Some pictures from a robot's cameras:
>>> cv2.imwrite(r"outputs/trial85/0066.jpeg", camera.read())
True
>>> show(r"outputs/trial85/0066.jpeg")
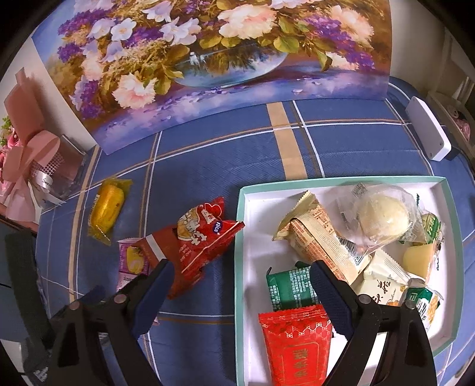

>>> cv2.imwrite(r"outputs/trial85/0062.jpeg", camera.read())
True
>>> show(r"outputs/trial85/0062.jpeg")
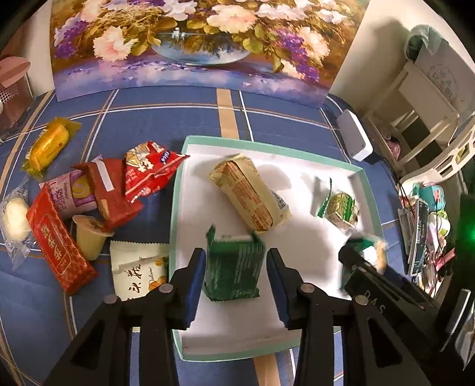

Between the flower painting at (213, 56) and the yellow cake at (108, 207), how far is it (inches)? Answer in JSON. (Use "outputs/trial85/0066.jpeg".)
{"result_in": 10.6}

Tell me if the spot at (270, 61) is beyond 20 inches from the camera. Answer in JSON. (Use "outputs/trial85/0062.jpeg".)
{"result": false}

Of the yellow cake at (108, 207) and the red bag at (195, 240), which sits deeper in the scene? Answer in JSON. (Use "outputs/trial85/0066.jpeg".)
{"result": "yellow cake"}

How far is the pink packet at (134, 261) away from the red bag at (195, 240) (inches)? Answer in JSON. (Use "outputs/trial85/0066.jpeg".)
{"result_in": 3.4}

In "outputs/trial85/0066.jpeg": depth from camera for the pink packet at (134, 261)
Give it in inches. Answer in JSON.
{"result_in": 6.8}

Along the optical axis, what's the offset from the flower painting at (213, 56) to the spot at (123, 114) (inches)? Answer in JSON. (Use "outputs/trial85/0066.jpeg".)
{"result_in": 2.3}

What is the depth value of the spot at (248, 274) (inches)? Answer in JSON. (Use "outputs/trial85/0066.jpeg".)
{"result_in": 6.9}

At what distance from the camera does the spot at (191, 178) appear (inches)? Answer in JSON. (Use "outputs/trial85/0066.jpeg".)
{"result_in": 9.3}

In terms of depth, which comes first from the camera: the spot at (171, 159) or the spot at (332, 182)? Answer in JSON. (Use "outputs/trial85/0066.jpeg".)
{"result": "spot at (332, 182)"}

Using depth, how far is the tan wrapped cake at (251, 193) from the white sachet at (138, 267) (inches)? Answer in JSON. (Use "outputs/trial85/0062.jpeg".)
{"result_in": 5.0}

